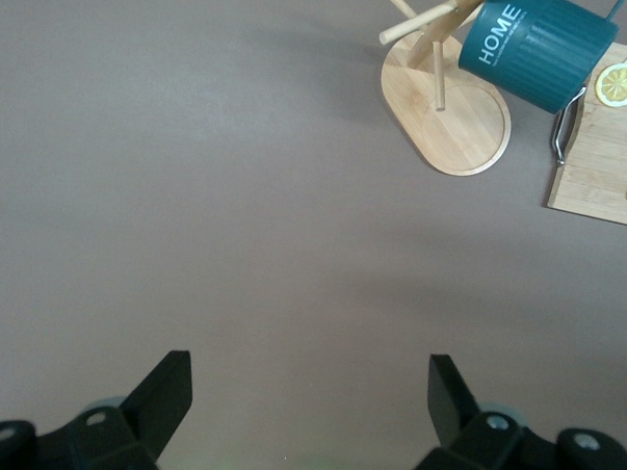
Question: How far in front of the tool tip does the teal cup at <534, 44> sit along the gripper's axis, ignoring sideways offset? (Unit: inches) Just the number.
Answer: 6.5

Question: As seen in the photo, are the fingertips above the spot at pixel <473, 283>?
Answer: no

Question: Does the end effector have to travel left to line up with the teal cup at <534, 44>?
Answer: no

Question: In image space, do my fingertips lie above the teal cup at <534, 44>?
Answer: no

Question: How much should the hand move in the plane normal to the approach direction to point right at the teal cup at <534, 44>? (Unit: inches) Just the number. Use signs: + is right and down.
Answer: 6.5, -7.5

